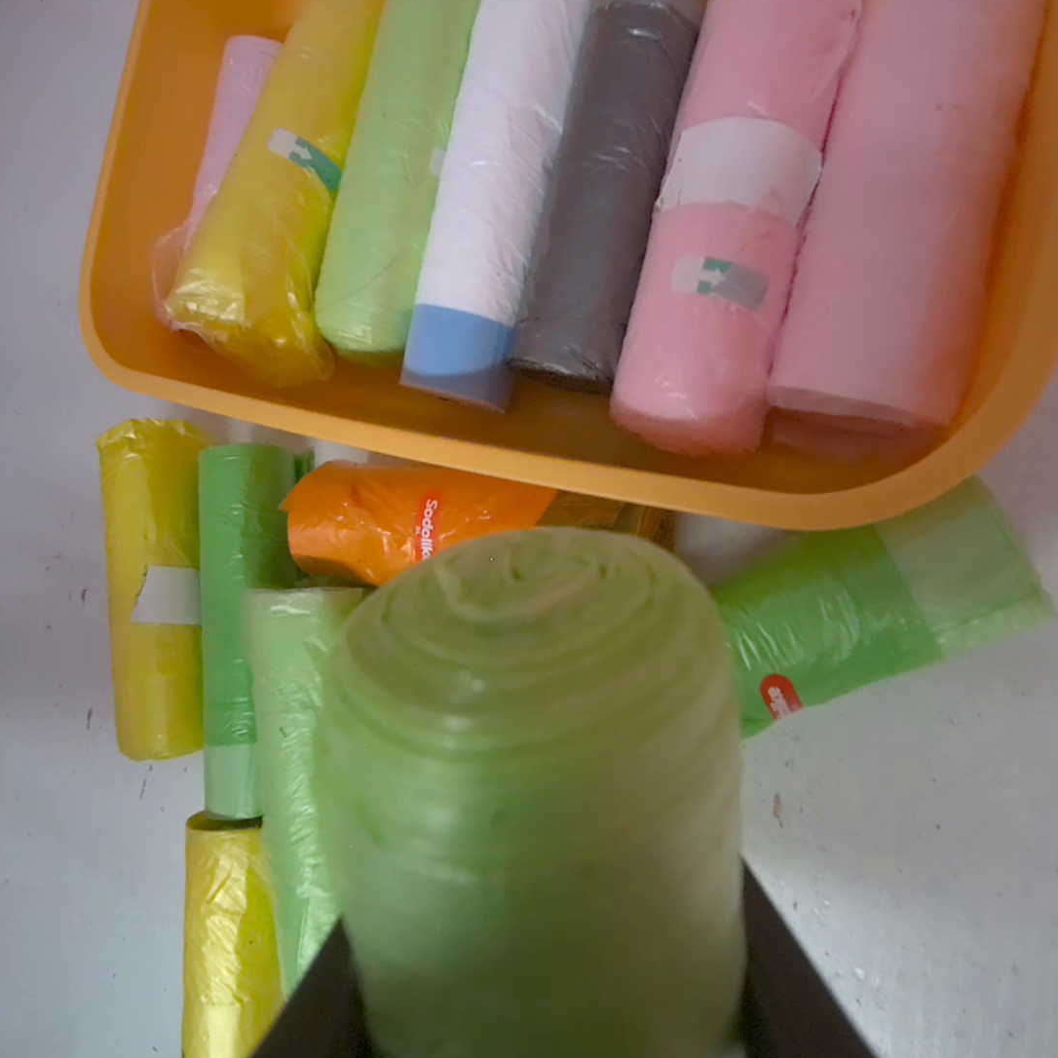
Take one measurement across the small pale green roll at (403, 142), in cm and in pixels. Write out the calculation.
Physical size: about 3.7 cm
Edges: (354, 131), (443, 151)
Size in pixels = sqrt((443 - 354)^2 + (151 - 131)^2) = 91 px
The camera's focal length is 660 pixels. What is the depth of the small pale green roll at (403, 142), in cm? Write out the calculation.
Distance from the camera = focal length * physical size / size in pixels = 660 * 3.7 / 91 = 26.8 cm
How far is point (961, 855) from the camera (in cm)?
19.8
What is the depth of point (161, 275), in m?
0.300
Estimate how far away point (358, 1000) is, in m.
0.066
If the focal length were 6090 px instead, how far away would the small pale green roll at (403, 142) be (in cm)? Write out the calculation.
Distance from the camera = focal length * physical size / size in pixels = 6090 * 3.7 / 91 = 247.6 cm
